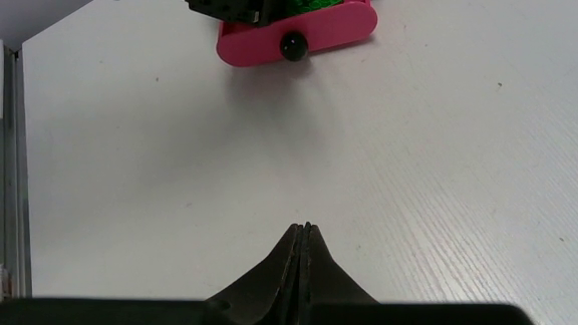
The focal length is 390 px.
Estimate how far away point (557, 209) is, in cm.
30.9
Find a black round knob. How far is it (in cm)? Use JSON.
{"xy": [293, 43], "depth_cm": 40.5}
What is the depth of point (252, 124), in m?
0.432
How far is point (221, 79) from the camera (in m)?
0.475
